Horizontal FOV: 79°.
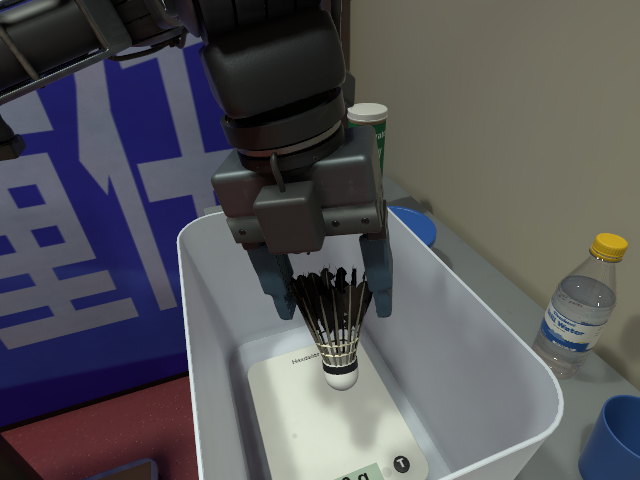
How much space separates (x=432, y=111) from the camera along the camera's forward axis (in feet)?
2.79

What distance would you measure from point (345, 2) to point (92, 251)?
41.13 inches

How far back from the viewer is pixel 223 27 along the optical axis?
17.1 centimetres

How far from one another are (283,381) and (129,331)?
1.04 m

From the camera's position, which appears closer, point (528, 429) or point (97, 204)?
point (528, 429)

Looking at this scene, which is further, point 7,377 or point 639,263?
point 7,377

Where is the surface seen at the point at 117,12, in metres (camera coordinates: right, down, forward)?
(-0.225, -0.253, 0.431)

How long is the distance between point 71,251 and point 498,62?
1181 mm

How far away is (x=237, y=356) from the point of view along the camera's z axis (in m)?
0.59

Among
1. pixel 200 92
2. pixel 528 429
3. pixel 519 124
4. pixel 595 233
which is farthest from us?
pixel 200 92

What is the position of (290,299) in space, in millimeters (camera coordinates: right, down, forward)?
(-23, 47, 306)

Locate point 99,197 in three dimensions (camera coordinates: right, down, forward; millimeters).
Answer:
(-614, -118, 1079)

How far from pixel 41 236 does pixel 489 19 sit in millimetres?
1200

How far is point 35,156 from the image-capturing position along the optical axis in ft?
3.19

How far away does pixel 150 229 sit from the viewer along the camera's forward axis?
1181mm

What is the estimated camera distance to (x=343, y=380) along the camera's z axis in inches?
11.61

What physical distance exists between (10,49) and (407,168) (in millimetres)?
818

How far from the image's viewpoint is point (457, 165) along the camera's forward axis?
810 millimetres

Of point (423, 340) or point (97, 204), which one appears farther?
point (97, 204)

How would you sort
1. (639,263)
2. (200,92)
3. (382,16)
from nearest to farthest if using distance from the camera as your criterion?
(639,263)
(382,16)
(200,92)

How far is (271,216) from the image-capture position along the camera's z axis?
20.8 centimetres

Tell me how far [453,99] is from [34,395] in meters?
1.63

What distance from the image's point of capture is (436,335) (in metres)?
0.42
